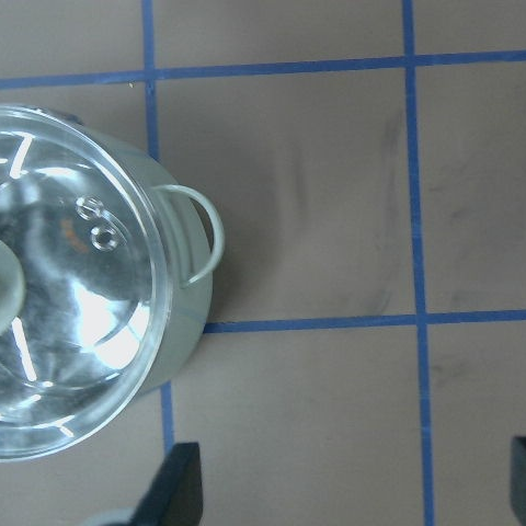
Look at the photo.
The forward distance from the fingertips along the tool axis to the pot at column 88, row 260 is 23 cm.
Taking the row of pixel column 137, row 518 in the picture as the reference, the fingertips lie above it.
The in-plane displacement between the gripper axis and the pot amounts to 19 cm to the left and 4 cm up.
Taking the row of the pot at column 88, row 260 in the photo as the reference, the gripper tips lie below it.
